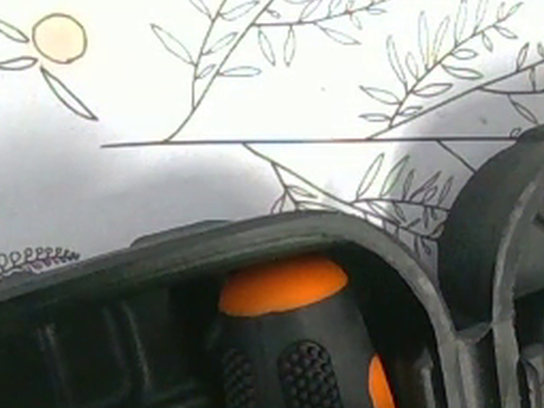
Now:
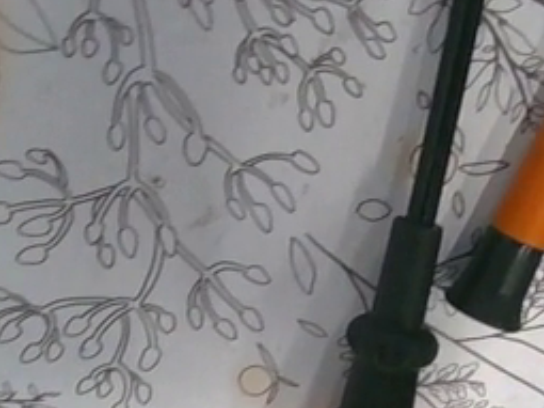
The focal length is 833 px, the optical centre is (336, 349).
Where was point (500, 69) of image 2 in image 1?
out of view
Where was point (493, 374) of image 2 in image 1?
out of view
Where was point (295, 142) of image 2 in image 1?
out of view
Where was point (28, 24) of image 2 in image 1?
out of view
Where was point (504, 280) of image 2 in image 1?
out of view
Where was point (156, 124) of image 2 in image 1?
out of view
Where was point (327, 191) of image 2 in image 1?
out of view
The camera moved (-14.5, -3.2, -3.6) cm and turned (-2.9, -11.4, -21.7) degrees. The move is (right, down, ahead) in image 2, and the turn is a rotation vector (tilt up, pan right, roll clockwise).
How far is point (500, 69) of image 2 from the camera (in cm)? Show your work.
Match in image 1: out of view, so can't triangulate
Depth by eye ≈ 14.7 cm
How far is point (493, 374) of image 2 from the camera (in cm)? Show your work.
Match in image 1: out of view, so can't triangulate
Depth by eye ≈ 17.3 cm
